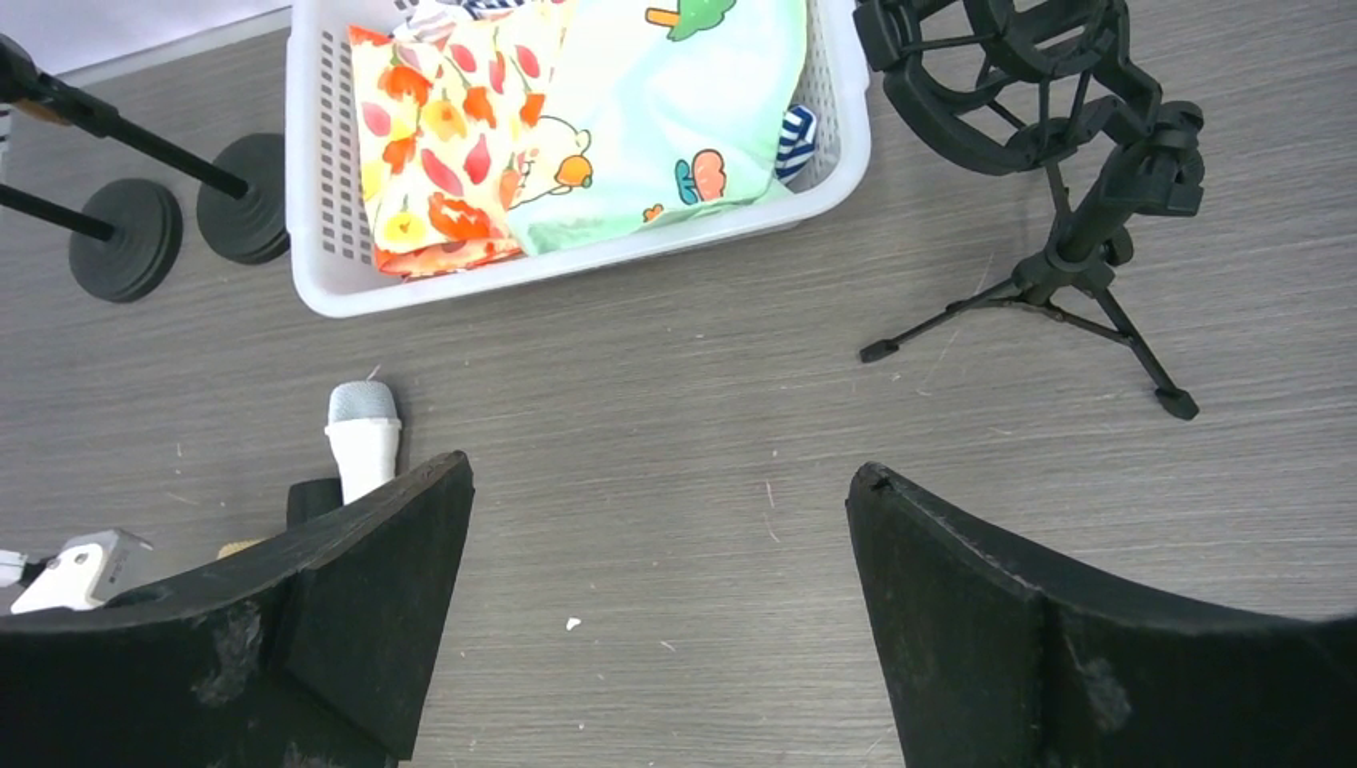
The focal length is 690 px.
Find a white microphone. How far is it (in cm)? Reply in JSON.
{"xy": [365, 424], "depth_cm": 46.4}
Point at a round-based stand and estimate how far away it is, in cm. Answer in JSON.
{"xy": [242, 224], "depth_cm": 55.6}
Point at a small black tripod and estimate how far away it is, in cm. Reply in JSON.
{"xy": [1146, 184], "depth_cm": 22.3}
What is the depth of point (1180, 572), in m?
0.36
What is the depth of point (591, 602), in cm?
44.6
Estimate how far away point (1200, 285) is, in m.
0.38
